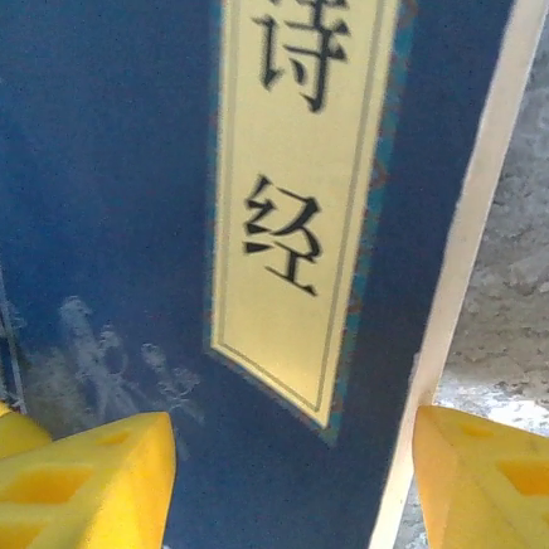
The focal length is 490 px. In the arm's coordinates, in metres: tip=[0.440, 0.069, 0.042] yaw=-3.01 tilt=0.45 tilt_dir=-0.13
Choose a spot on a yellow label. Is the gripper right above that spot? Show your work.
Yellow label: pixel (310, 10)
Going straight down, the gripper lands at: (315, 401)
Gap right in the image ≈ 0.001 m
Gap up in the image ≈ 0.075 m
Image right, in the arm's axes = (cos(yaw), sin(yaw)) = (cos(-3.01), sin(-3.01)) = (-0.991, -0.131)
Image up, in the arm's axes = (-sin(yaw), cos(yaw)) = (0.131, -0.991)
Move = gap right · image right + gap up · image up = 0.001 · (-0.991, -0.131) + 0.075 · (0.131, -0.991) = (0.009, -0.074) m
New position = tip + move = (0.440, 0.069) + (0.009, -0.074) = (0.449, -0.005) m
Distance to move = √(0.009² + (-0.074)²) = 0.075 m
Lined up (within 0.02 m)? 0.075 ≥ 0.02, so no
